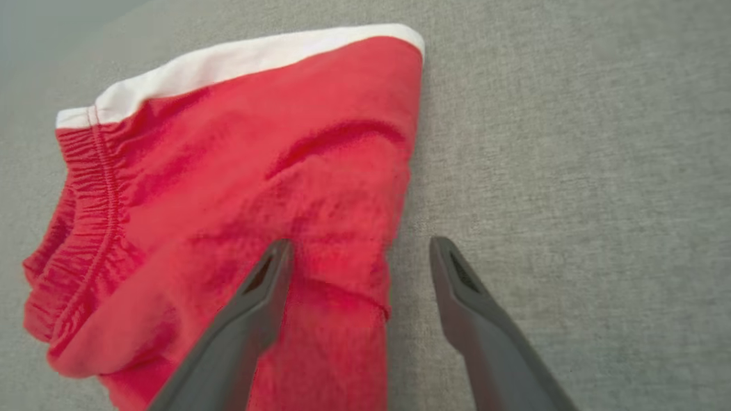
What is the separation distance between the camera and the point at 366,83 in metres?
0.129

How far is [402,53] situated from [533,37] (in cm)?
5.8

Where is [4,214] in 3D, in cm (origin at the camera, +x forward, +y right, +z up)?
(23.7, -27.8, -0.6)

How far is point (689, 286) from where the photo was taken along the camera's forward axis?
0.337 feet

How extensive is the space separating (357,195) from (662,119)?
0.109m

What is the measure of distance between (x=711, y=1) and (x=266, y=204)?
0.601ft

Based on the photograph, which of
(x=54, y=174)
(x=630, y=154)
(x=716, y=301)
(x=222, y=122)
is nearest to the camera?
(x=716, y=301)

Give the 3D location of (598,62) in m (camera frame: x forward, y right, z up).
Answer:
(0.136, 0.089, 0.055)

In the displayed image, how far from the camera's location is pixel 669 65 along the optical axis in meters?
0.127

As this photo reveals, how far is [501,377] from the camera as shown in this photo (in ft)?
0.218

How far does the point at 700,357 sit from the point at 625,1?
13.5 centimetres

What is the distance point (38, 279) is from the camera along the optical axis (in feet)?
0.466

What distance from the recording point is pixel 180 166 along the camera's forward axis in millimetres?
145

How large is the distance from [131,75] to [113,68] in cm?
3.5

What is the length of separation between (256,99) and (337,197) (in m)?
0.065

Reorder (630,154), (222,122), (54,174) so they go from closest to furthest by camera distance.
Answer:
(630,154) → (222,122) → (54,174)

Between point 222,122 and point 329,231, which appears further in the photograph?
point 222,122

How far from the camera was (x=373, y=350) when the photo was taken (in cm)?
10.1

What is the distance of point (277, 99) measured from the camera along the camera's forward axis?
0.460 feet

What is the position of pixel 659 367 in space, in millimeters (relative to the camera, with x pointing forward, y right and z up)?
(98, 85, -47)

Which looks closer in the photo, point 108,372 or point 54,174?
point 108,372

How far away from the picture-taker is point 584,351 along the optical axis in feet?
0.344
